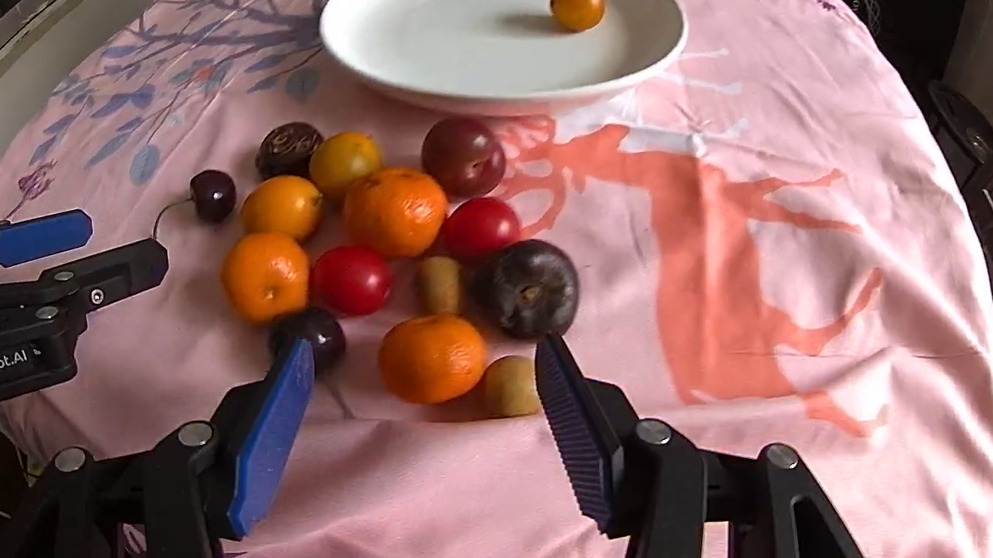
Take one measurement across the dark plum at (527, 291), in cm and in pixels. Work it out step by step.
Actual span: about 4.3 cm
Endpoints: (471, 306), (578, 278)
Span in pixels = sqrt((578 - 471)^2 + (306 - 278)^2) = 111 px
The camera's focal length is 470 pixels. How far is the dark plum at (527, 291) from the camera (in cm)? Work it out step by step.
Depth = focal length * actual span / span in pixels = 470 * 4.3 / 111 = 18.2 cm
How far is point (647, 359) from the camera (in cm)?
16.5
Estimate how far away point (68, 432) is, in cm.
15.4
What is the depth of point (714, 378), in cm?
15.4
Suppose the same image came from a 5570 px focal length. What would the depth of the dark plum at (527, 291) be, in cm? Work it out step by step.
Depth = focal length * actual span / span in pixels = 5570 * 4.3 / 111 = 215.8 cm
